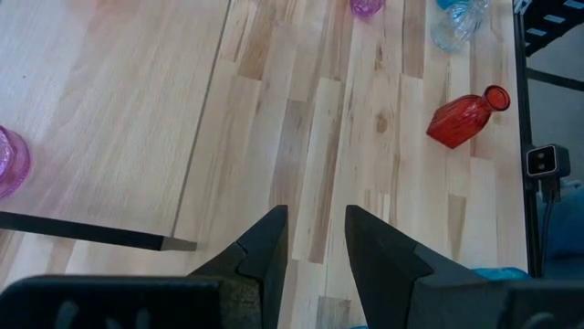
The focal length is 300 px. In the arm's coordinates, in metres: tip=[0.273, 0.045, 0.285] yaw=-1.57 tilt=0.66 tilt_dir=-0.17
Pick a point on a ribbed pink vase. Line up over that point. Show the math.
Ribbed pink vase: at (15, 154)
Where the gripper would land: (273, 248)
Gap right in the picture ≈ -0.209 m
Gap up in the picture ≈ 0.062 m
Picture right, in the arm's axes = (cos(yaw), sin(yaw)) = (cos(-1.57), sin(-1.57)) = (0.001, -1.000)
Picture up, in the arm's axes = (-sin(yaw), cos(yaw)) = (1.000, 0.001)
Move = gap right · picture right + gap up · picture up = -0.209 · (0.001, -1.000) + 0.062 · (1.000, 0.001) = (0.062, 0.209) m
Goal = tip + move = (0.273, 0.045) + (0.062, 0.209) = (0.335, 0.254) m
Distance to move = √(0.062² + 0.209²) = 0.218 m
Lined up before the move (within 0.02 m)? 0.218 ≥ 0.02, so no
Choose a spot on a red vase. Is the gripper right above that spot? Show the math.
Red vase: at (461, 118)
Where the gripper would land: (273, 248)
Gap right in the picture ≈ 0.264 m
Gap up in the picture ≈ 0.179 m
Picture right, in the arm's axes = (cos(yaw), sin(yaw)) = (cos(-1.57), sin(-1.57)) = (0.001, -1.000)
Picture up, in the arm's axes = (-sin(yaw), cos(yaw)) = (1.000, 0.001)
Move = gap right · picture right + gap up · picture up = 0.264 · (0.001, -1.000) + 0.179 · (1.000, 0.001) = (0.179, -0.264) m
Goal = tip + move = (0.273, 0.045) + (0.179, -0.264) = (0.452, -0.219) m
Distance to move = √(0.179² + (-0.264)²) = 0.319 m
Lined up (within 0.02 m)? 0.319 ≥ 0.02, so no
